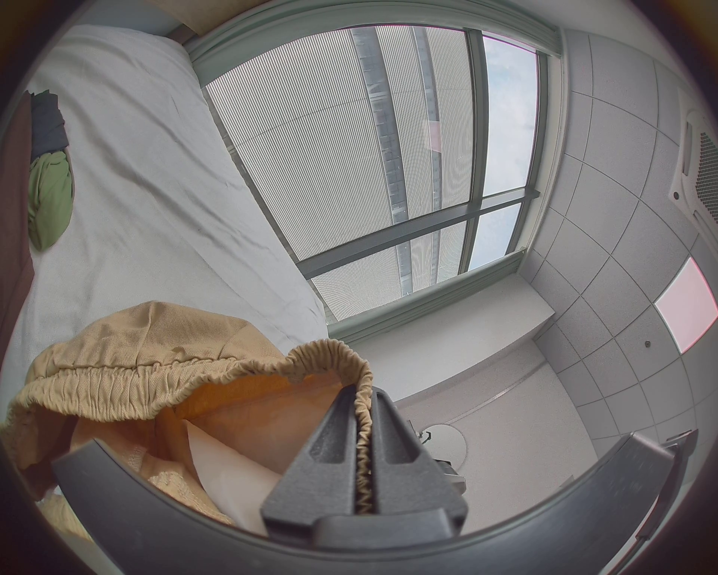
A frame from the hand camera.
Q: which is nearer, point 359,206 or point 453,329
A: point 359,206
Q: which is nearer, point 513,141 or point 493,345
A: point 513,141
Q: What is the depth value of point 383,382, in cm?
A: 190
